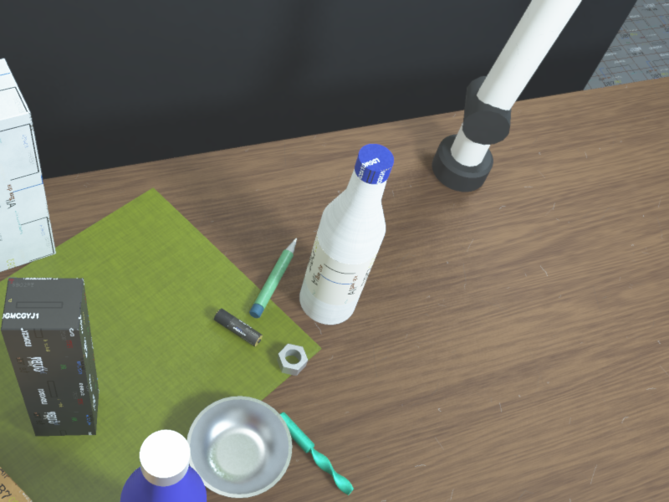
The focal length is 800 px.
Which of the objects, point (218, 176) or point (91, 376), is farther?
point (218, 176)

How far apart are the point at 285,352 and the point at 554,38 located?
40.7cm

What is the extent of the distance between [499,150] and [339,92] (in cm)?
44.5

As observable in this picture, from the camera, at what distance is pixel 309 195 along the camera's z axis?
0.924 metres

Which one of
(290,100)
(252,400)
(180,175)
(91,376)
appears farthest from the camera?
(290,100)

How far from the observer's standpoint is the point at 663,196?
102.9 centimetres

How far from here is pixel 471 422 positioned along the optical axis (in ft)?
2.626

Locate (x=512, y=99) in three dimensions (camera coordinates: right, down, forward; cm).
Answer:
(19.0, -16.1, 86.0)

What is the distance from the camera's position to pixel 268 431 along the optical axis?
0.745 m

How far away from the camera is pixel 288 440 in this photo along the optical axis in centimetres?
72.7

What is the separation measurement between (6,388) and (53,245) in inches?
5.95

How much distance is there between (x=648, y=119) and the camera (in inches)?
43.59

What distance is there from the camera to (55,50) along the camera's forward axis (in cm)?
109.9

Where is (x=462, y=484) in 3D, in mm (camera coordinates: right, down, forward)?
(122, 222, 763)

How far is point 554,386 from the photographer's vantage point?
0.841 metres

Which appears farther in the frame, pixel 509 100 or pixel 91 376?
pixel 509 100

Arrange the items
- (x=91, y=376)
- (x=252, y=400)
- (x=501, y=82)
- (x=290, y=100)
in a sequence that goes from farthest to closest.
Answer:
(x=290, y=100), (x=501, y=82), (x=252, y=400), (x=91, y=376)

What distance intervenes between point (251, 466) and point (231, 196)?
0.313 metres

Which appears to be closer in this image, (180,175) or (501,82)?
(501,82)

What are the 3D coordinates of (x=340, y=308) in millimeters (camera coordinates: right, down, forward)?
(6, 58, 808)

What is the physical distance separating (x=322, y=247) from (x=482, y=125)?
0.259 meters

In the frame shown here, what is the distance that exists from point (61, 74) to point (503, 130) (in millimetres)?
636

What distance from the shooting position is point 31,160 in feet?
2.283
